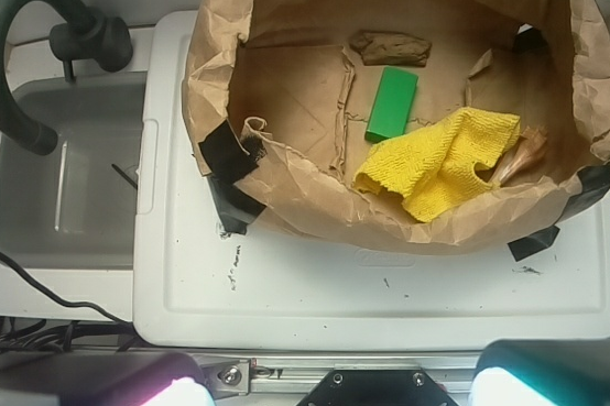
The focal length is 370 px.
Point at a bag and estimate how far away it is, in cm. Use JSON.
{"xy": [322, 215], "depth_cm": 18.3}
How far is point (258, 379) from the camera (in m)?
0.285
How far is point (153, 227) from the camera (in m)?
0.300
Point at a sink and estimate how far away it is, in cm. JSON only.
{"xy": [58, 187], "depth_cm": 31.6}
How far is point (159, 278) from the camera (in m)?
0.296
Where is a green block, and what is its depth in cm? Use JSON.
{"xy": [391, 102], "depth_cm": 29.0}
